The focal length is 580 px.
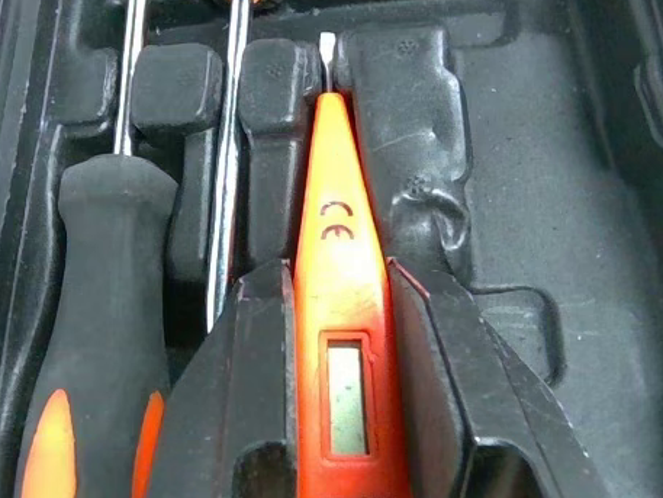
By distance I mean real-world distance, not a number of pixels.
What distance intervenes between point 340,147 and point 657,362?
68 millimetres

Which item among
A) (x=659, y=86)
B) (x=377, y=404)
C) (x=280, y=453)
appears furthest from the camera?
(x=659, y=86)

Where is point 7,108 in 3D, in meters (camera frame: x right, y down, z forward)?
(-0.064, -0.028, 0.110)

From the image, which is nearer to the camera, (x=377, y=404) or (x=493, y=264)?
(x=377, y=404)

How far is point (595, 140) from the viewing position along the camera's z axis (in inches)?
4.67

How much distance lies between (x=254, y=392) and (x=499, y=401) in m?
0.027

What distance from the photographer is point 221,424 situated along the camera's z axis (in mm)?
62

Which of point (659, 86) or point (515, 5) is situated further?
point (515, 5)

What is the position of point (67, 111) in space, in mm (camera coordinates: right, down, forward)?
(-54, -28, 115)

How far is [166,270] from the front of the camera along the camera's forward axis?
0.107 metres

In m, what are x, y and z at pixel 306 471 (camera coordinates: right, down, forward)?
(-0.003, 0.030, 0.078)

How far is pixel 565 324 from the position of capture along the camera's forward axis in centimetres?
10.9

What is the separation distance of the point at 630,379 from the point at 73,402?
95mm

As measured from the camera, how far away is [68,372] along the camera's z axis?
0.301 feet

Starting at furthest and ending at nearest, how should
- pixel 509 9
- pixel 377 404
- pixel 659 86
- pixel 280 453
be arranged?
pixel 509 9, pixel 659 86, pixel 377 404, pixel 280 453

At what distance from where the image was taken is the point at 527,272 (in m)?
0.113

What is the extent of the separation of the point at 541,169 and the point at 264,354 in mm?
75

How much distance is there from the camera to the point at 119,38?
0.133 meters

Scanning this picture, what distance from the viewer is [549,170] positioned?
118 mm

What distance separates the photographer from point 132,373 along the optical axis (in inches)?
3.71

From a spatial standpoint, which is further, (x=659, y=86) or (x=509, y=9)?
(x=509, y=9)

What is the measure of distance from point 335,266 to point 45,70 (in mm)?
76

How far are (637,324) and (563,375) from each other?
1.6cm
